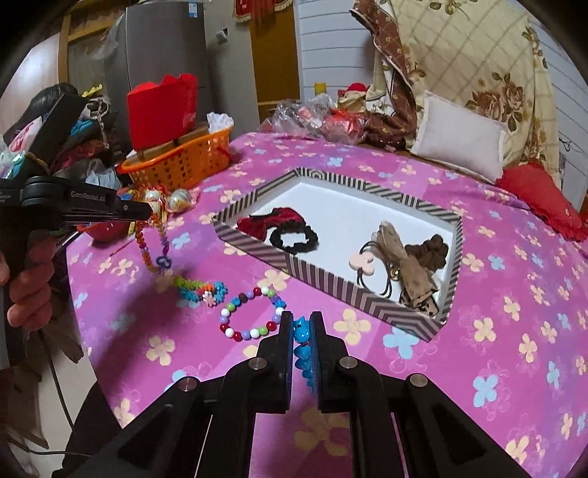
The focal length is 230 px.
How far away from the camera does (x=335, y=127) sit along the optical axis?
80.8 centimetres

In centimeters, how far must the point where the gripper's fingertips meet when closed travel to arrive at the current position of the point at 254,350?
10.2

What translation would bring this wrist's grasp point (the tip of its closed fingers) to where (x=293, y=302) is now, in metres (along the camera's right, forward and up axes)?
(-0.003, 0.119, -0.009)

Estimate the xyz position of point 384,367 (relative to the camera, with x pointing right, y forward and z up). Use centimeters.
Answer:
(8.2, 18.2, -9.9)

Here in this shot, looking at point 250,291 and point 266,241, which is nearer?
point 250,291

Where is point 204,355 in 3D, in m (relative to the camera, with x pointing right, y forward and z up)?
(-0.093, 0.204, -0.095)

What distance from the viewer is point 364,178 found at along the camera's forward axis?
0.48 meters

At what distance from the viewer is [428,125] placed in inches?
27.88

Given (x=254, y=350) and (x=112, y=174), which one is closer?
(x=254, y=350)

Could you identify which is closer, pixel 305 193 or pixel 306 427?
pixel 306 427

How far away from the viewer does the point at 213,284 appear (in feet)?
0.88

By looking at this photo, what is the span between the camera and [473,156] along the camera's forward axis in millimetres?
603

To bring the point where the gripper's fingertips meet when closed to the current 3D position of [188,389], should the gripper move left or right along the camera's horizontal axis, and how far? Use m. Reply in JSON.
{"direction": "left", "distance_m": 0.034}

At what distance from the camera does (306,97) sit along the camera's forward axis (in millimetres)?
1074

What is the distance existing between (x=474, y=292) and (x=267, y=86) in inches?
59.58

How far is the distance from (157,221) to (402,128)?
0.91 meters

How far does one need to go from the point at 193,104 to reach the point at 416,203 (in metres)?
0.59

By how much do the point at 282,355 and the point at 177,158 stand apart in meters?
0.53

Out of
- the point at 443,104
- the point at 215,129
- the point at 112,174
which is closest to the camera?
the point at 215,129

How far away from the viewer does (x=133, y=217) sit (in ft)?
0.58

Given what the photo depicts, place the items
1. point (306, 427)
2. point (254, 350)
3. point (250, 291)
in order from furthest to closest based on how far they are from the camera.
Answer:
point (250, 291) → point (254, 350) → point (306, 427)

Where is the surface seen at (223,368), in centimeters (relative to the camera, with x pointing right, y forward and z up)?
(-6.9, 19.3, -10.3)

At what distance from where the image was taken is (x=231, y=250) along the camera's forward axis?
321 mm

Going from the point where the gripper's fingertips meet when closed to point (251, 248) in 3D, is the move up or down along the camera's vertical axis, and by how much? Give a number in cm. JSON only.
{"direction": "up", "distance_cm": 5.3}

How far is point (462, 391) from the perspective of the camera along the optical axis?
0.483 ft

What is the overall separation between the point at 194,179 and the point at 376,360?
0.57 meters

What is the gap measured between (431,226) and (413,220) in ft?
0.11
